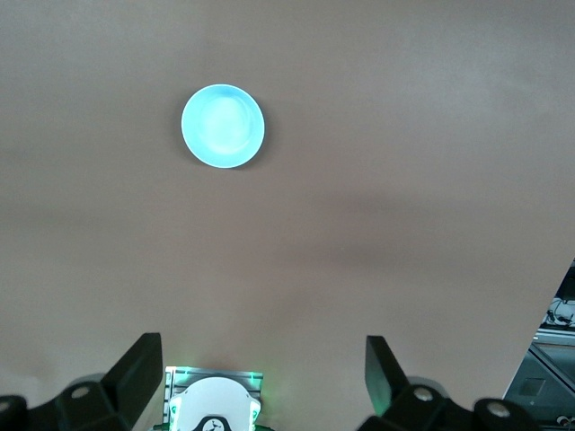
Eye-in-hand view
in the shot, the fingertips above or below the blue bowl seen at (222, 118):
Below
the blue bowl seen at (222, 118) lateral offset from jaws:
Left: 9 cm
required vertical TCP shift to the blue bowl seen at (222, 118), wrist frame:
Up: 17 cm
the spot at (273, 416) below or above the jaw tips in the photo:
Below
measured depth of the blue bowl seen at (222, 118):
54 cm
